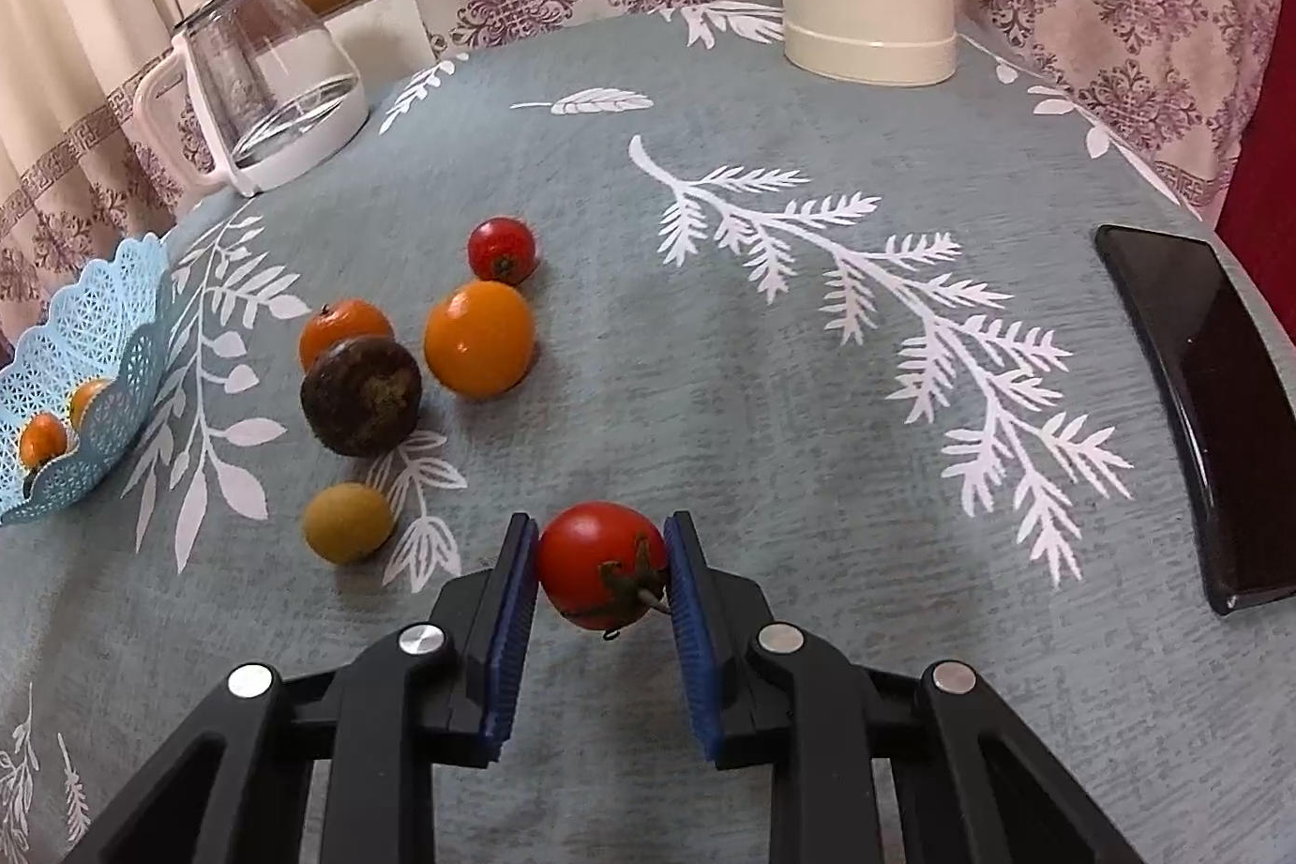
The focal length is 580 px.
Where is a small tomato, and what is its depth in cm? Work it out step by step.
Pixel: (501, 250)
Edges: (466, 251), (537, 251)
Apparent size = 537 − 466 = 71 px
Real size ≈ 3.0 cm
Distance = focal length × real size ÷ apparent size = 580 × 3.0 ÷ 71 = 24.5 cm
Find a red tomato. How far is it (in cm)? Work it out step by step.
Pixel: (602, 562)
Edges: (555, 517), (646, 608)
Apparent size = √((646 − 555)² + (608 − 517)²) = 129 px
Real size ≈ 2.6 cm
Distance = focal length × real size ÷ apparent size = 580 × 2.6 ÷ 129 = 11.7 cm
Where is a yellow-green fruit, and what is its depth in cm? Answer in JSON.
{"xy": [346, 522], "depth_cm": 15.7}
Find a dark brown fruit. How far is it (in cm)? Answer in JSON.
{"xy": [360, 395], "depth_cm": 17.8}
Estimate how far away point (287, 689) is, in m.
0.065
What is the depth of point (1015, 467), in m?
0.132
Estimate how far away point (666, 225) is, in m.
0.236
